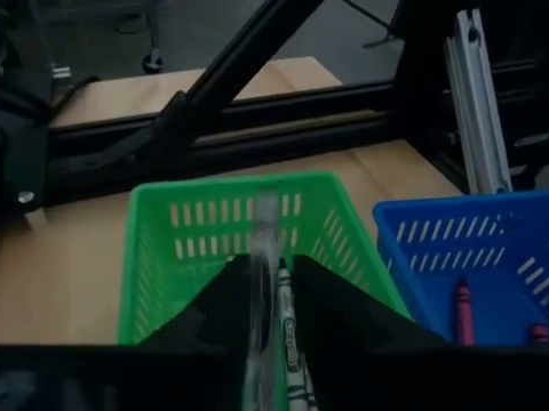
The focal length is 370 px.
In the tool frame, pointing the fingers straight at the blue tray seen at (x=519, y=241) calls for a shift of 14.7 cm to the right and 3.4 cm down.
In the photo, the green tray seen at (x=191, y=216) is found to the left of the gripper.
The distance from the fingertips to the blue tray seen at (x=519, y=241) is 17.8 cm.
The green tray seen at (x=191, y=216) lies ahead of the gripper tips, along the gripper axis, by 9.3 cm.
